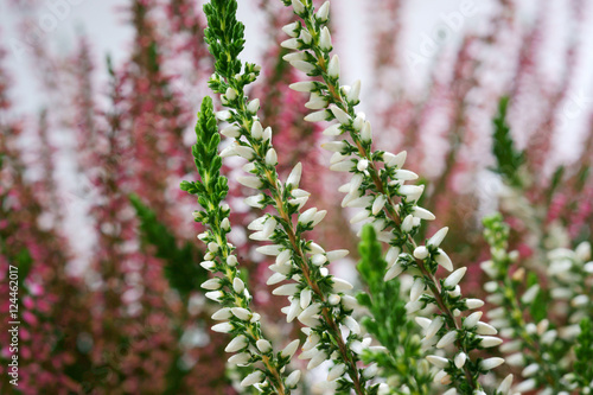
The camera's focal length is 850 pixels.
Of the white blossom cluster at pixel column 295, row 250 and the heather sprig at pixel column 539, row 325, the camera is closer to the white blossom cluster.
From the image, the width of the white blossom cluster at pixel column 295, row 250 is estimated at 15 millimetres.
The vector from the white blossom cluster at pixel column 295, row 250 to the heather sprig at pixel column 539, row 325 has a length of 74 millimetres.
